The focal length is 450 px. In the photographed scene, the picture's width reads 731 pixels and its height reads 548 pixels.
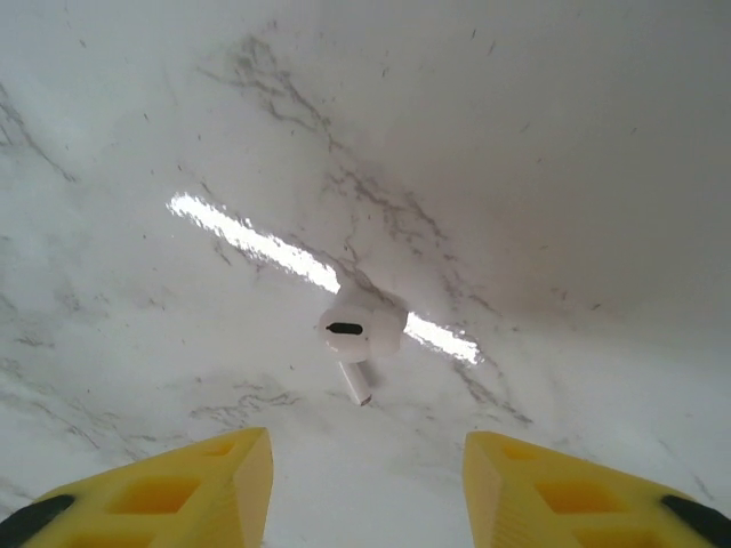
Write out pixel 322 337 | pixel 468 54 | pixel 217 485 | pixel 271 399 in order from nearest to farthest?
pixel 217 485, pixel 468 54, pixel 322 337, pixel 271 399

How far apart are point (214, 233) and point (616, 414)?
0.401 feet

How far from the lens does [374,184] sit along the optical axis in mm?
110

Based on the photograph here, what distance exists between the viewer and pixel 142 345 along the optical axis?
150 mm

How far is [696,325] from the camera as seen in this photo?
107 mm

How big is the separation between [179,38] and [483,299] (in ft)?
0.33

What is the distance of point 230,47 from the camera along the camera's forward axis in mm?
105

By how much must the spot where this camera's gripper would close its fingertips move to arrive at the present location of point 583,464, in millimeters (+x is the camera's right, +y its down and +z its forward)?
(35, -4, -20)

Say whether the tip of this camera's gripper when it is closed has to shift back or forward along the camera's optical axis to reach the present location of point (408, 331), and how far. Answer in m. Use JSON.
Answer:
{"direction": "forward", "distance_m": 0.031}

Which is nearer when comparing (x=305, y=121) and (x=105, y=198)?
(x=305, y=121)

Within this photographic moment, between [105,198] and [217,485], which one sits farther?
[105,198]

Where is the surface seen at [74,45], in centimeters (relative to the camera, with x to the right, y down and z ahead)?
(-7.5, -5.8, 11.3)

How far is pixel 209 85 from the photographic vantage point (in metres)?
0.11

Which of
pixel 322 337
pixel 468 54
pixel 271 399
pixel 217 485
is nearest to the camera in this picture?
pixel 217 485

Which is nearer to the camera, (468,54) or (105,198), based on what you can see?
(468,54)

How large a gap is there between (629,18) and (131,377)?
0.17 metres

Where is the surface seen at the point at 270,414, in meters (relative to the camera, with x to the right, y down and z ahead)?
(-0.033, 0.047, 0.149)

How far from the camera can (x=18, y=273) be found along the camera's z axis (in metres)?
0.15

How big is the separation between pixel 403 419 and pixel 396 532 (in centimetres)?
5.2

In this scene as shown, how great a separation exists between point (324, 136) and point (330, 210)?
19 mm

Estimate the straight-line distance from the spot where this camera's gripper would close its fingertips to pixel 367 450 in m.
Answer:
0.06

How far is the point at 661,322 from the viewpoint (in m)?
0.11

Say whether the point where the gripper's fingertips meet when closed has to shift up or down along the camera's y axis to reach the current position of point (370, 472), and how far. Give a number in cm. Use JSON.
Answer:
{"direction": "down", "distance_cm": 3.1}

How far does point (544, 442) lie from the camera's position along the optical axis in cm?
12.9

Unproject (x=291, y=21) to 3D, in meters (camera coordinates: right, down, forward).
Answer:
(-0.017, -0.057, 0.099)

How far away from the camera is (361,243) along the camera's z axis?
0.385 ft

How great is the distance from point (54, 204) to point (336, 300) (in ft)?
0.30
